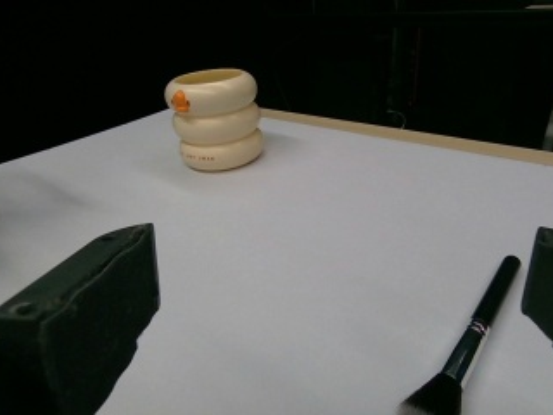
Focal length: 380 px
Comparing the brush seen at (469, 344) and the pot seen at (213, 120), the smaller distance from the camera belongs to the brush.
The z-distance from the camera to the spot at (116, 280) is 6.9 cm.
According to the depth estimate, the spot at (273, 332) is 22.8 cm from the camera.
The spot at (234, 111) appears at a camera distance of 41.5 cm.
